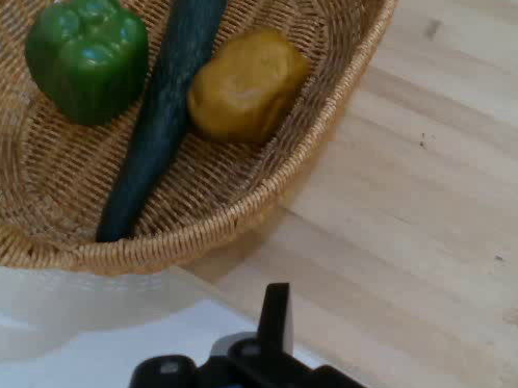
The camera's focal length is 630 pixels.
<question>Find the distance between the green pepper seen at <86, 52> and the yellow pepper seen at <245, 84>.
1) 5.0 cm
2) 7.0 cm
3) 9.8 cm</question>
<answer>3</answer>
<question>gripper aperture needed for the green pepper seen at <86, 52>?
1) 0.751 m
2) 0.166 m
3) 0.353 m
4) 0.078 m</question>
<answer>4</answer>
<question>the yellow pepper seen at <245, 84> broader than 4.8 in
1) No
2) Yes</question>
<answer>1</answer>
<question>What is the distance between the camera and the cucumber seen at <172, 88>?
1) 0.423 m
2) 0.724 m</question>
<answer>1</answer>
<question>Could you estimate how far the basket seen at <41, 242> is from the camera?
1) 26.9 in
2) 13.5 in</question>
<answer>2</answer>
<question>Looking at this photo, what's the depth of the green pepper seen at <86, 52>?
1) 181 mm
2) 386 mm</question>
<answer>2</answer>
